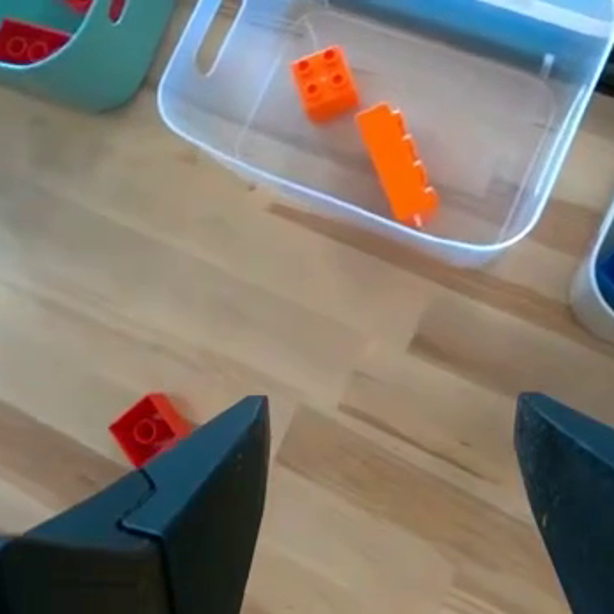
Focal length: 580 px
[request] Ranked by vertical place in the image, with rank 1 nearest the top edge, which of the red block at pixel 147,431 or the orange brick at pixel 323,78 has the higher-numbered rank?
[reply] The red block.
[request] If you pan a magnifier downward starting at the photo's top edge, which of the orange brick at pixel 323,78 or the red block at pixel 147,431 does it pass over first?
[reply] The orange brick.
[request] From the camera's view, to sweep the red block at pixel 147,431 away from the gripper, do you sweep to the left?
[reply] Yes.
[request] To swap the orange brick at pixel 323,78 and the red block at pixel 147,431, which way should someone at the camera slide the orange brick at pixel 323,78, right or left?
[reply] Left.
